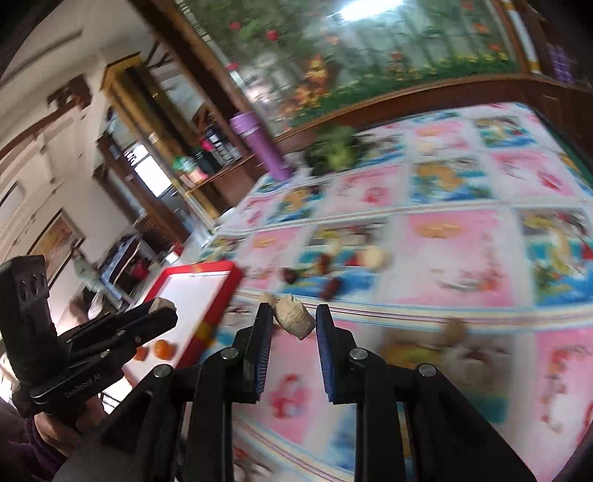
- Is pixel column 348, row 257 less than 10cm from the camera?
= no
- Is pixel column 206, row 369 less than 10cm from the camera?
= yes
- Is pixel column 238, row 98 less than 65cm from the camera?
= no
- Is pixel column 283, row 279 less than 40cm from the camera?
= yes
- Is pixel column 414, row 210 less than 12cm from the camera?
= no
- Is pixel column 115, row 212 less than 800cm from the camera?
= yes
